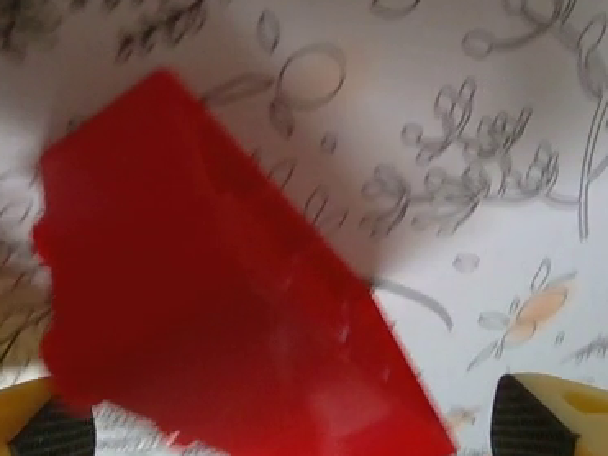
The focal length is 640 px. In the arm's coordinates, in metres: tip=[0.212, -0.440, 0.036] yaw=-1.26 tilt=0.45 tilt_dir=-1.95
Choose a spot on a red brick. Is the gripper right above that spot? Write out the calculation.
Red brick: pixel (226, 317)
Where the gripper would land: (291, 403)
Gap right in the image ≈ -0.010 m
Gap up in the image ≈ 0.040 m
Image right, in the arm's axes = (cos(yaw), sin(yaw)) = (cos(-1.26), sin(-1.26)) = (0.306, -0.952)
Image up, in the arm's axes = (-sin(yaw), cos(yaw)) = (0.952, 0.306)
Move = gap right · image right + gap up · image up = -0.010 · (0.306, -0.952) + 0.040 · (0.952, 0.306) = (0.035, 0.022) m
Goal = tip + move = (0.212, -0.440) + (0.035, 0.022) = (0.247, -0.418) m
Length of the move = √(0.035² + 0.022²) = 0.041 m
Lined up (within 0.02 m)? 0.041 ≥ 0.02, so no
